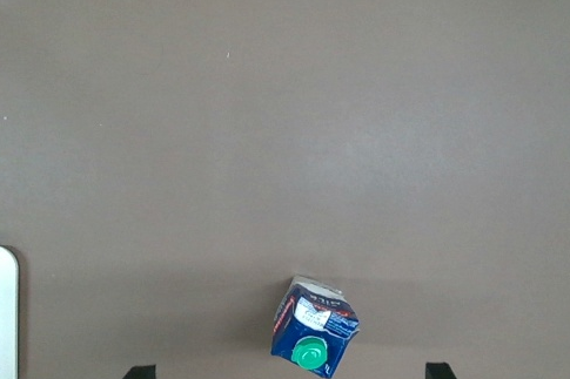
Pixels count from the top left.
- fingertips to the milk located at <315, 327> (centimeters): 28.3
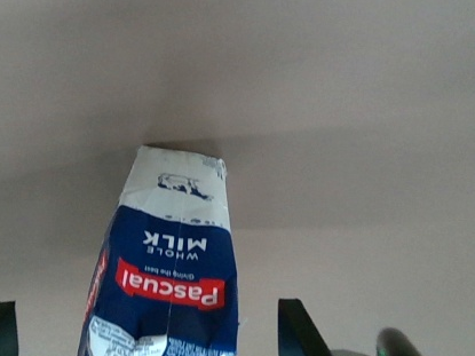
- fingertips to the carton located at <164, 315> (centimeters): 4.0
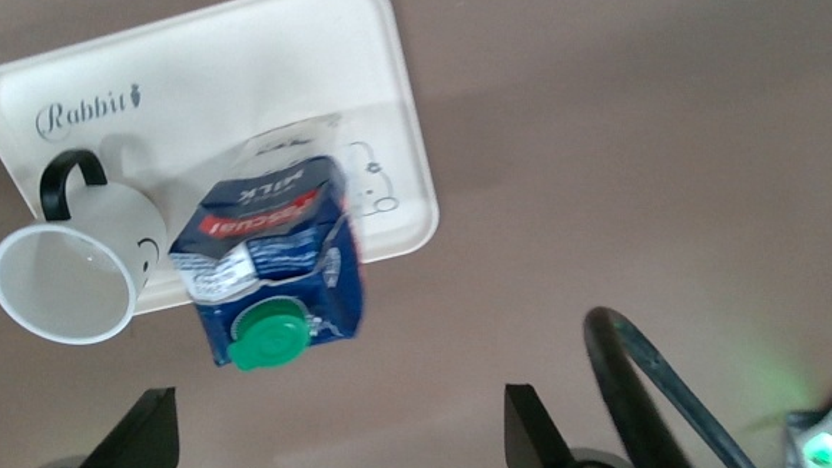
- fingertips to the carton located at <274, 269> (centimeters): 11.0
